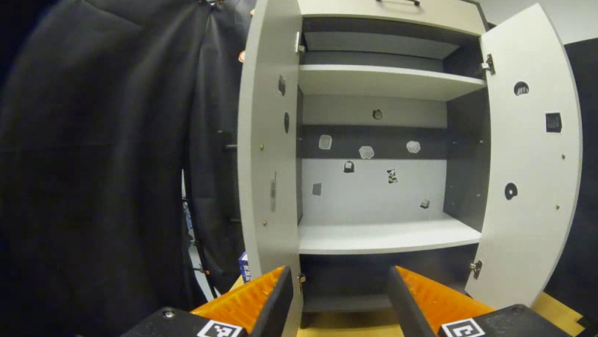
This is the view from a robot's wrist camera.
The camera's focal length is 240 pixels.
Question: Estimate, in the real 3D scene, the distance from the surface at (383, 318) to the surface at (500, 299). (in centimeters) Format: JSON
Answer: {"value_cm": 37.8}

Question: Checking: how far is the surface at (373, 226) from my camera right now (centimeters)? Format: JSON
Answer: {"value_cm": 61.6}

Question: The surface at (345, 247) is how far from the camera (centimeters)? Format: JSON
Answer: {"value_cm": 48.4}

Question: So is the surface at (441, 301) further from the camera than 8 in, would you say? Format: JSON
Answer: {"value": false}

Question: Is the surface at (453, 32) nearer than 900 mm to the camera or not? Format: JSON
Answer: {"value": true}

